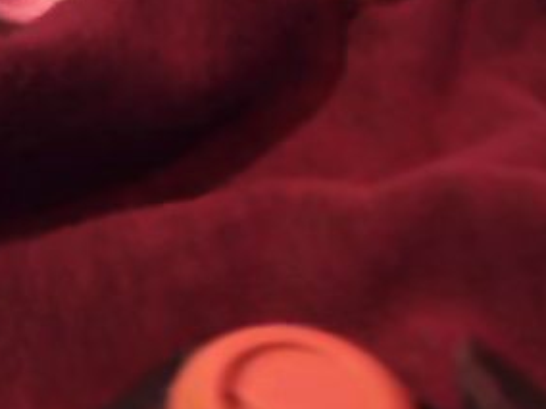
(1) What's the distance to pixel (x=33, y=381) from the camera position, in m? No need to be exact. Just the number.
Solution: 0.14
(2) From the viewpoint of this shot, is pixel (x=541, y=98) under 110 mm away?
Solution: nope
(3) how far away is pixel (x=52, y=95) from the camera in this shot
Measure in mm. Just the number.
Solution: 161
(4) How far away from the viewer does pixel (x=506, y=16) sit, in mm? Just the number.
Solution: 245
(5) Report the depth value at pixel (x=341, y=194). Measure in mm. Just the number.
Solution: 166
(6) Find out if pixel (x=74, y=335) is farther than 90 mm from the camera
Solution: yep
